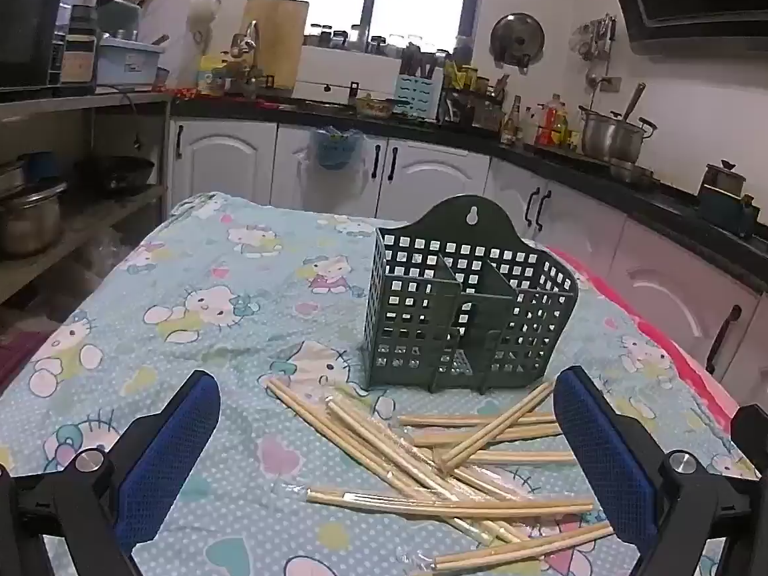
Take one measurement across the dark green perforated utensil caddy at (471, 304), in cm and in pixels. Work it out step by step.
Actual size: about 17.8 cm
Opposite edges: (466, 388), (478, 196)
Apparent size = sqrt((478 - 466)^2 + (388 - 196)^2) = 192 px
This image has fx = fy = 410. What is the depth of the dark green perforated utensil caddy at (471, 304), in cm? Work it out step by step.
Distance from the camera = focal length * actual size / apparent size = 410 * 17.8 / 192 = 38.0 cm
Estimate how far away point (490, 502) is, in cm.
23.5
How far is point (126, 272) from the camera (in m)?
0.45
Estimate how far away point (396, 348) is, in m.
0.34
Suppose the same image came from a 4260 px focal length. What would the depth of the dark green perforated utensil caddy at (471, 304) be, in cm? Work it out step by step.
Distance from the camera = focal length * actual size / apparent size = 4260 * 17.8 / 192 = 394.9 cm
